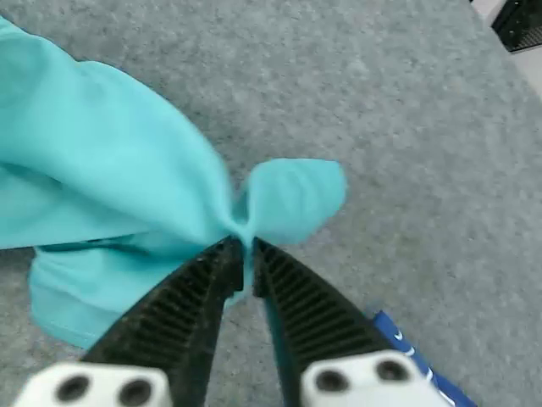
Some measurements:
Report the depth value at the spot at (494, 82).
around 335 mm
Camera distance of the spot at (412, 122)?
around 314 mm
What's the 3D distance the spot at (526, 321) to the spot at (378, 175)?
around 241 mm
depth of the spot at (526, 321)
around 392 mm
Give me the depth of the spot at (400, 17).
around 298 mm
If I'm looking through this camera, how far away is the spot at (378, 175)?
around 310 mm
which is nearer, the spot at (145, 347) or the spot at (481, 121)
the spot at (145, 347)
